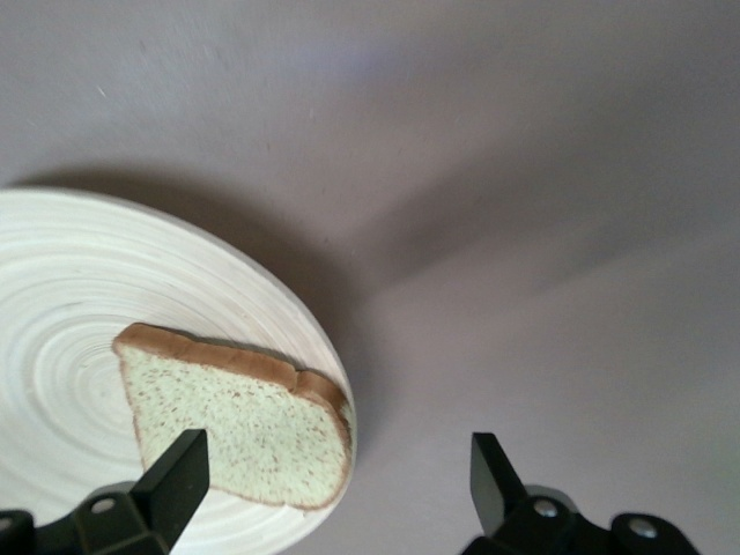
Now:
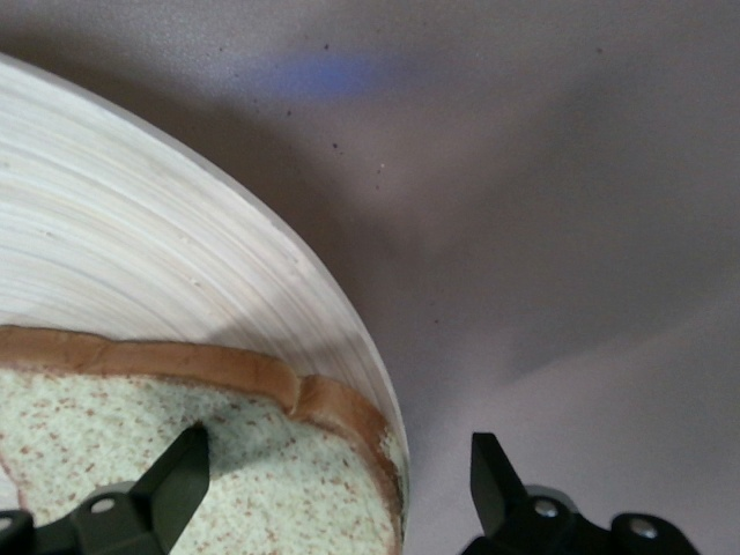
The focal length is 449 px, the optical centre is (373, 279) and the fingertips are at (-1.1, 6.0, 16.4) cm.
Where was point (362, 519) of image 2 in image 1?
[328, 451]
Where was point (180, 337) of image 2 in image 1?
[231, 340]
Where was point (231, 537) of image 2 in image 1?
[251, 459]
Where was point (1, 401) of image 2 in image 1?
[134, 366]
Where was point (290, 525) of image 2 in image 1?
[287, 454]
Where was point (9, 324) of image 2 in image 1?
[141, 322]
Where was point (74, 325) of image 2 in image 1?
[174, 328]
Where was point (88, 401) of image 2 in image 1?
[178, 374]
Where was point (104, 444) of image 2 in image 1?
[183, 398]
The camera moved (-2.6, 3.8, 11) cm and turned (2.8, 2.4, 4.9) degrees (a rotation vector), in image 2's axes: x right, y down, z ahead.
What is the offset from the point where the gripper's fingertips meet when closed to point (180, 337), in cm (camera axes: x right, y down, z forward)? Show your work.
In image 1: (231, 340)
Lens distortion: small, but the shift is too small to rely on once the turn is undone
Depth ≈ 14.5 cm
Right of the camera = (x - centre x) · depth / focal length = (180 - 373) · 14.5 / 449 = -6.2 cm
Down from the camera = (y - centre y) · depth / focal length = (337 - 279) · 14.5 / 449 = 1.9 cm
Offset = (right, down, depth) - fingertips = (-6.2, 1.9, 14.5) - (-1.1, 6.0, 16.4) = (-5.1, -4.1, -1.9) cm
Is that point where the fingertips would close? no
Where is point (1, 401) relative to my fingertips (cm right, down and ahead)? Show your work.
In image 1: (134, 366)
Lens distortion: small
With the camera's turn undone = (134, 366) rotated by (-2.8, -2.4, -4.9) degrees = (116, 413)
Parallax in x = 116 - 1 = 115 px
Pixels from centre = 116 - 373 = -257 px
Depth = (focal length · move right - pixels from centre · move ahead) / parallax = (449 · (-2.6) - (-257) · 11) / 115 = (-1167.4 - (-2827)) / 115 = 1659.6 / 115 = 14.4 cm
Right of the camera ≈ -12.1 cm
Down from the camera ≈ 4.0 cm
Offset = (right, down, depth) - fingertips = (-12.1, 4.0, 14.4) - (-1.1, 6.0, 16.4) = (-11.0, -2.0, -2.0) cm
Is that point where the fingertips would close? no
